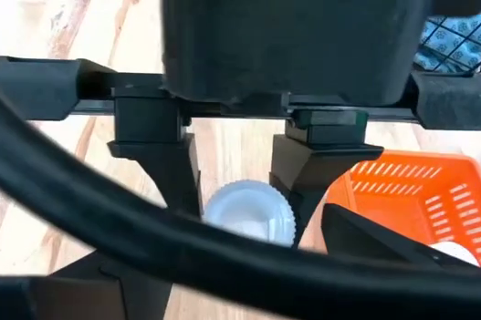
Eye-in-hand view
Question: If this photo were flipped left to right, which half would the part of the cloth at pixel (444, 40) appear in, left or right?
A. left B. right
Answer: A. left

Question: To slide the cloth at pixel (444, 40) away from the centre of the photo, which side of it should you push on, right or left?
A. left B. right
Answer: A. left

